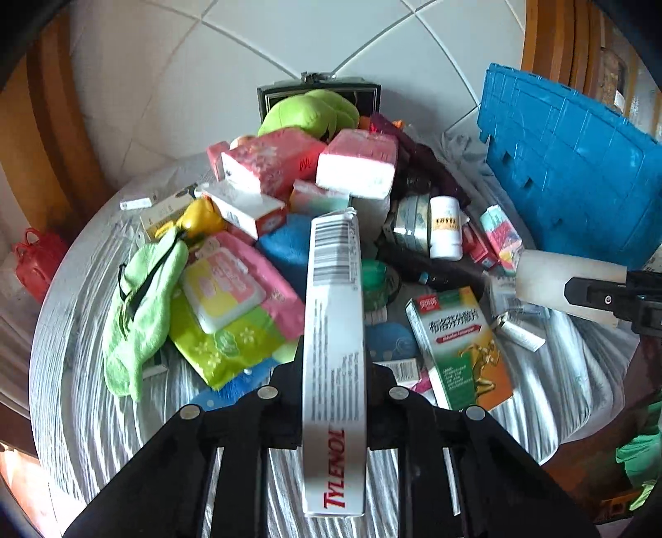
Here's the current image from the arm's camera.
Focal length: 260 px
Query: What distance is there between the spot at pixel x=128, y=222 and the spot at pixel x=235, y=358 (centimetres)?
Result: The direct distance between the spot at pixel x=128, y=222 and the spot at pixel x=235, y=358 works out to 50.8 centimetres.
Query: What's the range from the camera to the spot at pixel x=235, y=358 (centimetres)?
Result: The range from the camera to the spot at pixel x=235, y=358 is 17.2 centimetres.
Query: The spot at pixel x=128, y=222 is how far from the camera (centimetres)?
Result: The spot at pixel x=128, y=222 is at a depth of 43.2 centimetres.
Query: Find the distance between the spot at pixel x=394, y=107 and the camera. Measure in centimetres.
Result: The estimated depth of the spot at pixel x=394, y=107 from the camera is 64.0 centimetres.
Query: In terms of depth, which comes first from the camera: the spot at pixel x=382, y=349 or the spot at pixel x=463, y=82?
Result: Looking at the spot at pixel x=382, y=349 and the spot at pixel x=463, y=82, what sits nearer the lens is the spot at pixel x=382, y=349.
Query: How far away from the viewer does the spot at pixel x=274, y=169 sit (centimetres)?
Result: From where the picture was taken, the spot at pixel x=274, y=169 is about 26.7 centimetres away.
Query: How far away does the spot at pixel x=424, y=267 sit from the point where this was shot (centimetres)?
Result: The distance between the lens and the spot at pixel x=424, y=267 is 30.0 centimetres.
